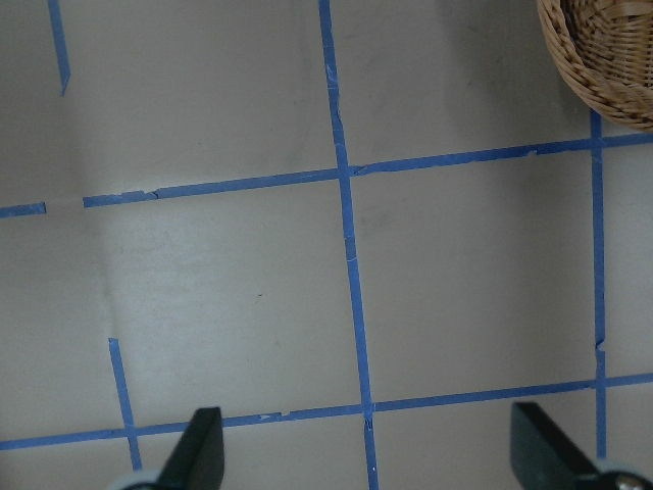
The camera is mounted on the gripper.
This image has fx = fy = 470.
* **the point at (416,50) z-depth (metres):** 0.427
* **the point at (124,29) z-depth (metres):** 0.425
* **the point at (230,280) z-depth (metres):** 0.461
* **the point at (327,292) z-depth (metres):** 0.463
* **the point at (66,268) z-depth (metres):** 0.460
* **the point at (59,195) z-depth (metres):** 0.449
* **Euclidean the point at (416,50)–the point at (327,292) (metres):** 0.238
